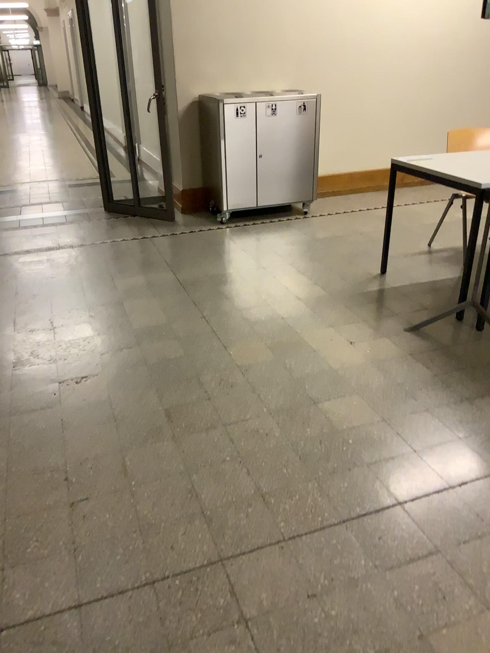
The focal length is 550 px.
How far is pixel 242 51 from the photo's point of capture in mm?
4875

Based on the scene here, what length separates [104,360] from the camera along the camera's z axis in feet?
8.70

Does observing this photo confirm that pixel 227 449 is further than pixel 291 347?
No

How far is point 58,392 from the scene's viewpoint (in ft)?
7.86

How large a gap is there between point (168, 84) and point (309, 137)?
4.24 feet

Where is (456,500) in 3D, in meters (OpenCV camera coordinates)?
(0.69, 0.58, 1.76)

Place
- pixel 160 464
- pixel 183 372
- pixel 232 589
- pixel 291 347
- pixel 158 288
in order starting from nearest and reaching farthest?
pixel 232 589 < pixel 160 464 < pixel 183 372 < pixel 291 347 < pixel 158 288

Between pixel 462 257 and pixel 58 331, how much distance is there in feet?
7.32

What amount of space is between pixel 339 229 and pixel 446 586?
337 cm

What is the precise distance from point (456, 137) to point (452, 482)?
283 cm

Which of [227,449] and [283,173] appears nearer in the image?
[227,449]

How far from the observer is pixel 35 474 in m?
1.93

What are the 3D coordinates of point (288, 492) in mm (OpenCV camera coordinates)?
(148, 575, 1813)

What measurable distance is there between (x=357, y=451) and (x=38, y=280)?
2533 mm

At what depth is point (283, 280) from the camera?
348cm

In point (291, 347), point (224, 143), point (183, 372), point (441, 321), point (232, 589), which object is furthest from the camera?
point (224, 143)

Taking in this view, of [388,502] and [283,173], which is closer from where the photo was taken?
[388,502]

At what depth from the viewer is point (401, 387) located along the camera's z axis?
2363mm

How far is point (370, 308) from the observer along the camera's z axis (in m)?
3.08

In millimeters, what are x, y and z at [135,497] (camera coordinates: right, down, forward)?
(-361, 592, 1815)

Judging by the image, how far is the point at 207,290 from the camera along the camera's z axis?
11.0 feet

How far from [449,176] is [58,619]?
2.62 metres

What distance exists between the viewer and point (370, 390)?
2.35 meters
